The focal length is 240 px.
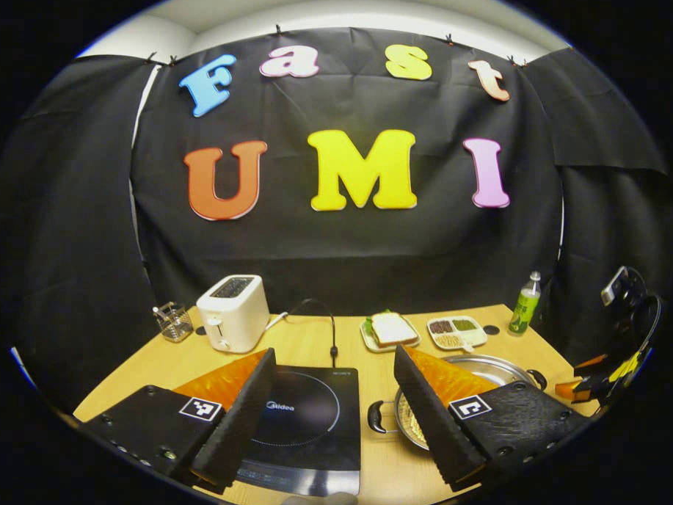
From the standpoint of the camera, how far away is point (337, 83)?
2.108ft

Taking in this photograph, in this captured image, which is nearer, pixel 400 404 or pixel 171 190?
pixel 400 404

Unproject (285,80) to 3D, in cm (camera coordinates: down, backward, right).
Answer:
(-72.7, -63.2, -19.5)

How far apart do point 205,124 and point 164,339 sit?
0.84m

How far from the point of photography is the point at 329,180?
2.355 ft

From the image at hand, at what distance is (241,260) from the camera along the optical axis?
750mm

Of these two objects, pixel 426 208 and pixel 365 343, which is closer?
pixel 365 343

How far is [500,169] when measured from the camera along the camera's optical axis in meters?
0.67

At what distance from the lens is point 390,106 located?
665mm

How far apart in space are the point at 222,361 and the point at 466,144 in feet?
3.47

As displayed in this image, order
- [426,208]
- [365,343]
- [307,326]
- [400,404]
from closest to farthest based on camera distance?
[400,404] → [365,343] → [307,326] → [426,208]

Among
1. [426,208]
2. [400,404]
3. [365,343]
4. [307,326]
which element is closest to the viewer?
[400,404]

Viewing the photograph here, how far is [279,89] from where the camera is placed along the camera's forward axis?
0.64 meters

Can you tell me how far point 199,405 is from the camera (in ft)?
0.21

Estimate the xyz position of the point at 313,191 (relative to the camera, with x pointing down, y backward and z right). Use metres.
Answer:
(-0.221, -0.720, -0.075)

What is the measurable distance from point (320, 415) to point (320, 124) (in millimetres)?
873

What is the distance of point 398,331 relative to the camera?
0.54 m

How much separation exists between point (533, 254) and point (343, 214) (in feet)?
2.62

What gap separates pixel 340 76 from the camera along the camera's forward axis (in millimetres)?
635

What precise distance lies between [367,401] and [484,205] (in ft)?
2.51

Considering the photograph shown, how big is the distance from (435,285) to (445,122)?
2.254 feet

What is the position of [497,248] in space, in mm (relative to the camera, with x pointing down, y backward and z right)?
(-16, -720, 597)

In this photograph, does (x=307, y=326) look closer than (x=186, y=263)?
Yes
